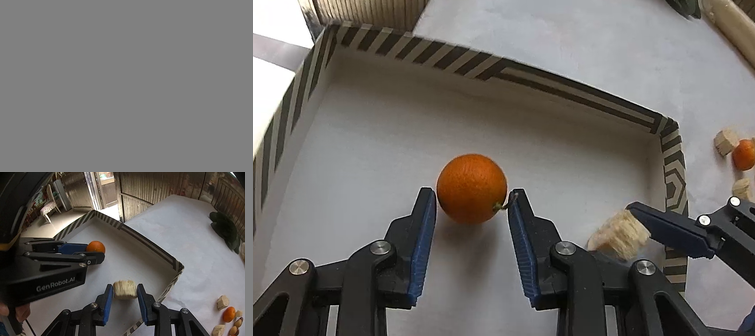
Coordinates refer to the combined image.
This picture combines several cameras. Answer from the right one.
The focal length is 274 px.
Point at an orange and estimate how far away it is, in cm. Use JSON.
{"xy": [472, 189], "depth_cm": 10.8}
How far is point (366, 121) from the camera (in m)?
0.14
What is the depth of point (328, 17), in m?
0.93
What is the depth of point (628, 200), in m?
0.15
